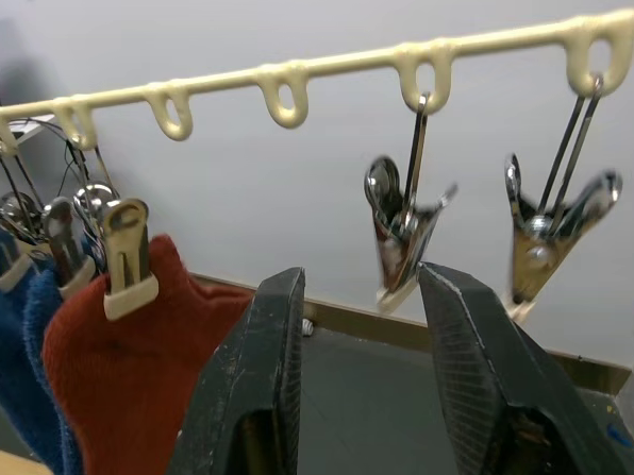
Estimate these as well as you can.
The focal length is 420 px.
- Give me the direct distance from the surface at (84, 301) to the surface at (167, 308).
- 3.0 cm
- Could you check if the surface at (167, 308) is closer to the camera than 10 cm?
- No.
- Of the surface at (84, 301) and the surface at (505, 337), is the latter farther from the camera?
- No.
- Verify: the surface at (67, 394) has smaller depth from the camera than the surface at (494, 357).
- No.
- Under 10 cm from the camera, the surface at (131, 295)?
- No.
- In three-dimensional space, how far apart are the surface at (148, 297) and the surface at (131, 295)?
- About 0.6 cm, straight-line.
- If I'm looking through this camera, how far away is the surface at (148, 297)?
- It's 16.1 cm away.
